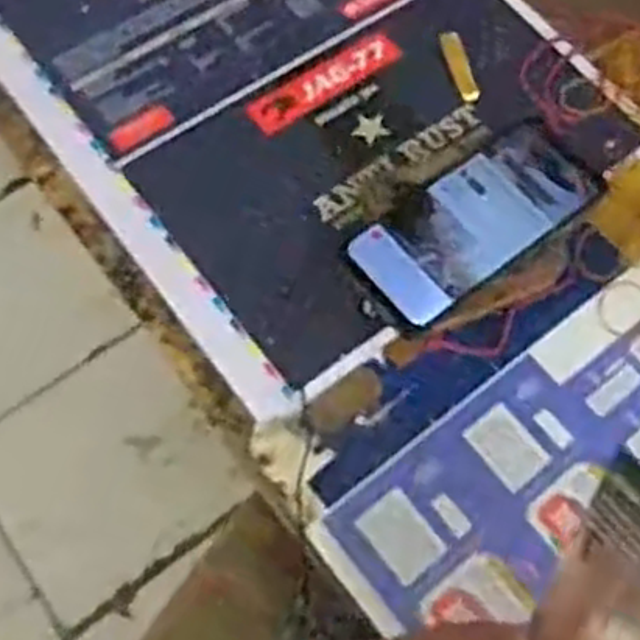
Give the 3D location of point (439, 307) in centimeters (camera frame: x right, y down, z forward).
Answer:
(6.8, -0.7, 57.3)

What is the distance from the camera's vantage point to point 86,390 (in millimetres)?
1433

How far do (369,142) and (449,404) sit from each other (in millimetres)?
195

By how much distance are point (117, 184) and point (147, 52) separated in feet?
0.357

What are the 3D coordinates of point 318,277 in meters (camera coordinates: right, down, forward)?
(0.001, -0.027, 0.648)

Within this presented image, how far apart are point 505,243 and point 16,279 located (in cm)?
103.8

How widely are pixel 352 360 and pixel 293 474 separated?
76 mm

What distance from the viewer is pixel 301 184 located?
2.231 ft

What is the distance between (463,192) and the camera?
0.603 metres

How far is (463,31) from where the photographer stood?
721 millimetres

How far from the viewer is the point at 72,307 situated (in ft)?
4.763

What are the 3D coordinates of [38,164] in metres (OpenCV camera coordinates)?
(-0.182, -0.104, 0.698)

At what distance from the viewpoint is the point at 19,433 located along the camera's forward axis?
4.690ft

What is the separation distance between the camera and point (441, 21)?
0.729 m

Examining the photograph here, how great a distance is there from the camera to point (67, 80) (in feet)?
2.360

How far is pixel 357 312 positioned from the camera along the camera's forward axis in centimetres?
63.1
